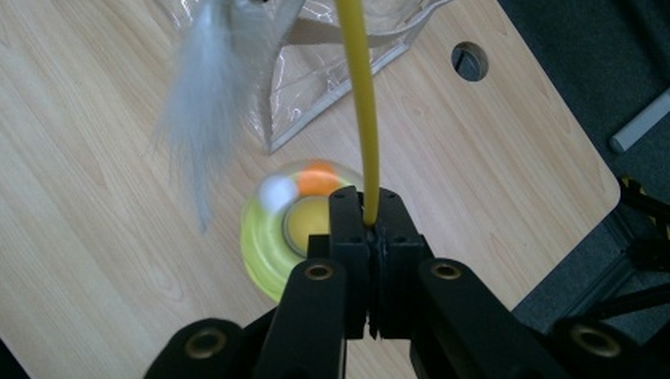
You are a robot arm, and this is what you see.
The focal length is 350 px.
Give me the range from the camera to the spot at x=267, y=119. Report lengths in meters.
0.33

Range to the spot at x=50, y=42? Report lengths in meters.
0.30

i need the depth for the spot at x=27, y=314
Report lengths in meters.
0.27

